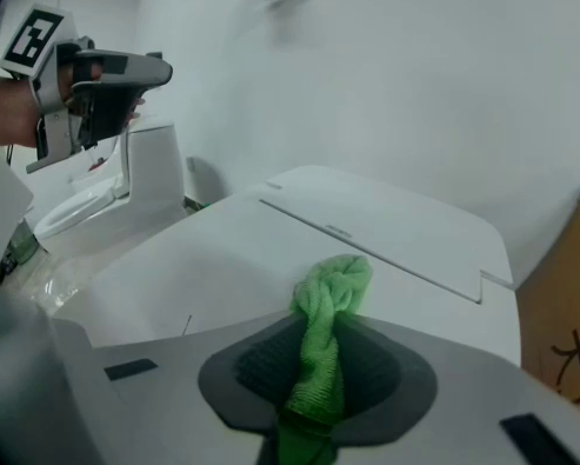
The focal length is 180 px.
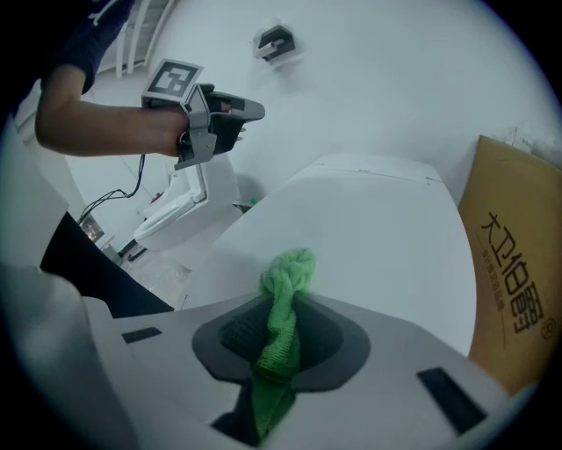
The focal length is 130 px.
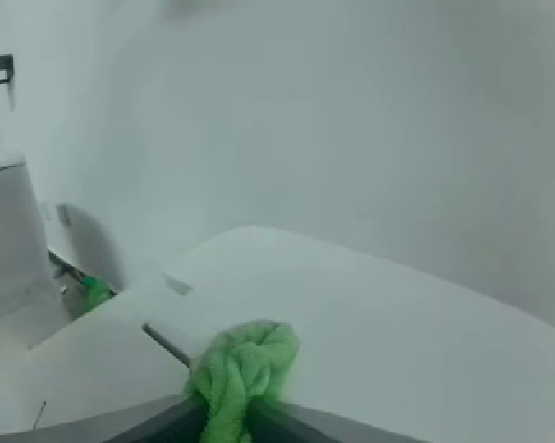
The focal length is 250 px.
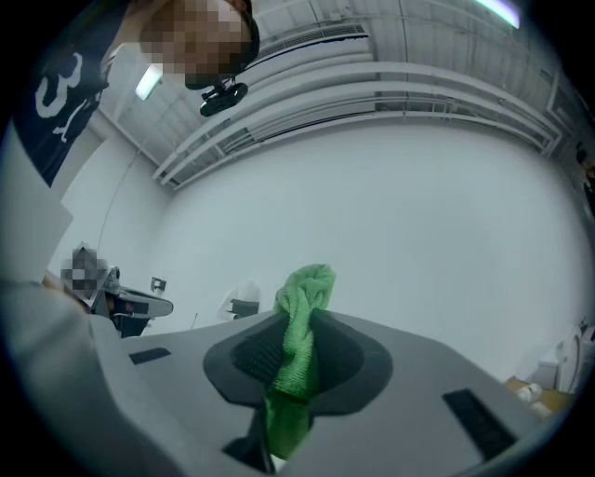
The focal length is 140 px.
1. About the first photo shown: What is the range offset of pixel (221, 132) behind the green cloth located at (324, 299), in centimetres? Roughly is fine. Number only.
62
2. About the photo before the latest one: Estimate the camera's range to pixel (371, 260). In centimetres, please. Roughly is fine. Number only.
26
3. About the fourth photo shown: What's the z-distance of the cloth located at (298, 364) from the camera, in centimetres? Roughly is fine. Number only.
8
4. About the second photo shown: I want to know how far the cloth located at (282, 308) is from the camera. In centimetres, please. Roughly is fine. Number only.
10
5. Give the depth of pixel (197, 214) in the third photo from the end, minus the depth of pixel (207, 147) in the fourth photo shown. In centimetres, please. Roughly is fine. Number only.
-79
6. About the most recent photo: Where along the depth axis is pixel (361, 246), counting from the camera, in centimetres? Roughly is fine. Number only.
67
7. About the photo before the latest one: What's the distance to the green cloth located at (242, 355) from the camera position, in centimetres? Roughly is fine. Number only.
10
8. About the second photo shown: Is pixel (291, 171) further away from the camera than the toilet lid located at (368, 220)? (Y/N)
Y
